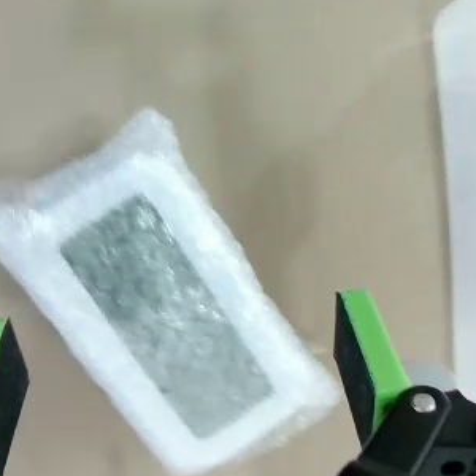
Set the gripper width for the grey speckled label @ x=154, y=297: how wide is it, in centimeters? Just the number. 3.9
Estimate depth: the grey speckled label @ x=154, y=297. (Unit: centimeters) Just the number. 22.1
